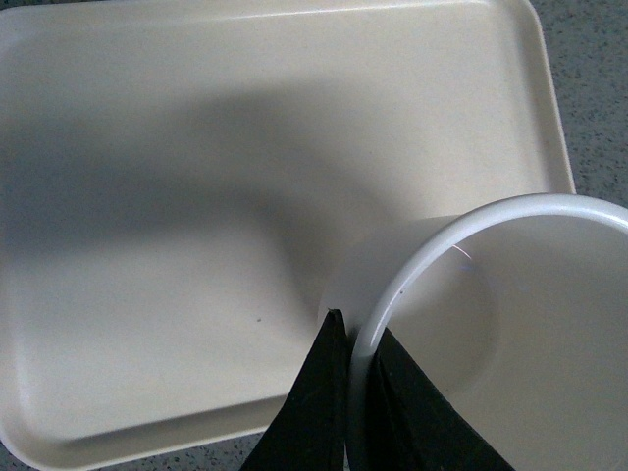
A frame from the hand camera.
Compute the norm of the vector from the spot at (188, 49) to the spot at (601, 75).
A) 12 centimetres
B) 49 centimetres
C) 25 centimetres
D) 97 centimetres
C
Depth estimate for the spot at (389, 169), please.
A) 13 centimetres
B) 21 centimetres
B
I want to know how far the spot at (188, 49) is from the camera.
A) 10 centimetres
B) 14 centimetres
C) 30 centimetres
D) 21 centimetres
D
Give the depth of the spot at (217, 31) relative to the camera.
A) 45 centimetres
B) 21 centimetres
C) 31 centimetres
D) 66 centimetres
B
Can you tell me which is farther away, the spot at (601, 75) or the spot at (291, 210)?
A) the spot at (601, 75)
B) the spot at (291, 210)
A
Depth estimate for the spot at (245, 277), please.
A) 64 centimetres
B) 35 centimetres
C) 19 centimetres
C
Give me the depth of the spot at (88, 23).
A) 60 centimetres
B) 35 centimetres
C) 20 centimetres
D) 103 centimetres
C
